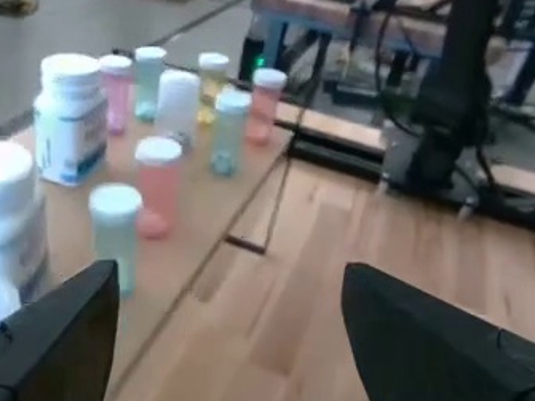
the pink vial at pixel [160, 150] distance along gripper axis - 0.199 metres
fingertip plane to the white bottle at pixel [71, 104] - 0.243 metres
the pink vial at pixel [160, 150] horizontal side vs hand - Left
the white bottle at pixel [71, 104] left-right offset - Left by 0.091 metres
